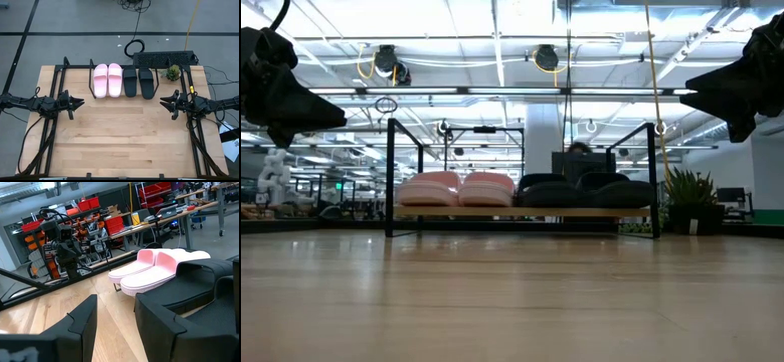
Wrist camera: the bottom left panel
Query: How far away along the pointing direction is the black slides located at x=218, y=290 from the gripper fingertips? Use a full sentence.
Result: Depth-wise, along the approach, the black slides located at x=218, y=290 lies in front of the fingers by 12.6 cm.
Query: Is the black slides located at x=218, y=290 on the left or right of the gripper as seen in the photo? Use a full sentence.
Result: To reach the black slides located at x=218, y=290, the hand has to go right.
